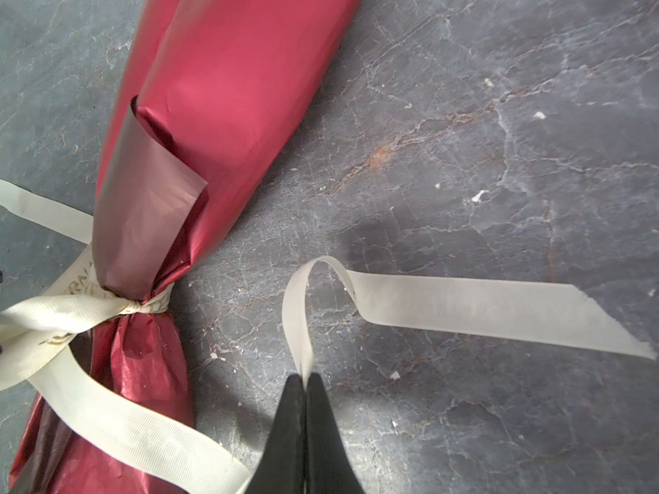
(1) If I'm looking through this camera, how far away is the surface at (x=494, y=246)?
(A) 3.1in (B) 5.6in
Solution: B
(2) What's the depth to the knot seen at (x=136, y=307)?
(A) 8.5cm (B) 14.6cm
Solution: B
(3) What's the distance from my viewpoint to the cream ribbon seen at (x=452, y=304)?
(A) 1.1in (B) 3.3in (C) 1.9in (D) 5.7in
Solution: D
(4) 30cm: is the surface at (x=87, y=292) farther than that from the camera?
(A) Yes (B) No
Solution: B
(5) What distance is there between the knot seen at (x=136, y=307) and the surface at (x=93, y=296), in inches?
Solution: 0.8in
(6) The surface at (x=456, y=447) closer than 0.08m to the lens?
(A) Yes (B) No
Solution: B
